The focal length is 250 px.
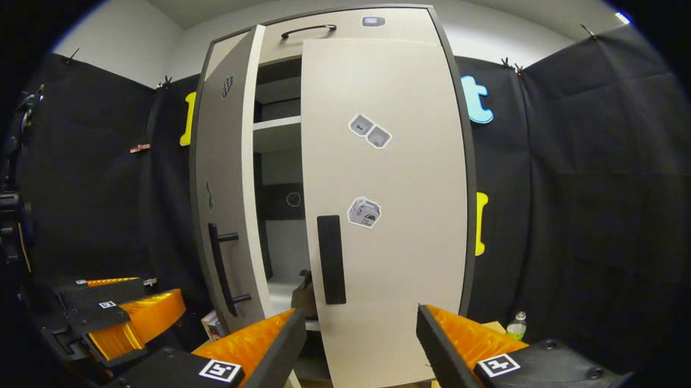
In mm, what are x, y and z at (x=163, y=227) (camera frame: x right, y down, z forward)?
(-1038, 201, 1071)

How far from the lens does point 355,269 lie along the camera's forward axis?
36.2 centimetres

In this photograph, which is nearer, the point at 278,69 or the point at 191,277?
the point at 278,69

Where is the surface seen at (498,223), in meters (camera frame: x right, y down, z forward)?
(0.734, 0.152, 0.984)

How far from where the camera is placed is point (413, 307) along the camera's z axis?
36.2cm

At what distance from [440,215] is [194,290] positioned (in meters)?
1.342

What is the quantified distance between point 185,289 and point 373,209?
4.306 ft

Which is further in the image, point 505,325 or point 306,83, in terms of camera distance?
point 505,325

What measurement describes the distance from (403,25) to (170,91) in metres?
1.494

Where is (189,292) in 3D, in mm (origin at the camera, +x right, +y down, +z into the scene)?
(-895, 617, 1052)

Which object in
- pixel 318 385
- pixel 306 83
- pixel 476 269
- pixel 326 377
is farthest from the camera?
pixel 476 269

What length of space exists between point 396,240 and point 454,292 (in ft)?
0.520

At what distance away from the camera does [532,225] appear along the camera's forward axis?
3.087ft

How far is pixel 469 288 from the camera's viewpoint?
1.165ft

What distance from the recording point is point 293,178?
72.6 cm

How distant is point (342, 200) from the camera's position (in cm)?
36.1

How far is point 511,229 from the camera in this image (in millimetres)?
980

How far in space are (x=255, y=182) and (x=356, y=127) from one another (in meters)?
0.457

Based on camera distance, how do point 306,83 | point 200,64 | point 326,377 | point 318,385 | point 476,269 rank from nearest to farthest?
point 306,83 → point 326,377 → point 318,385 → point 476,269 → point 200,64

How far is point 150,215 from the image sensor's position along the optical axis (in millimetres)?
1063

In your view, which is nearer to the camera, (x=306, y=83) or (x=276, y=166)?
(x=306, y=83)

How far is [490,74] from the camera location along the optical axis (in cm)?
97.3

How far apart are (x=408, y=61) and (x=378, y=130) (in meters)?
0.170
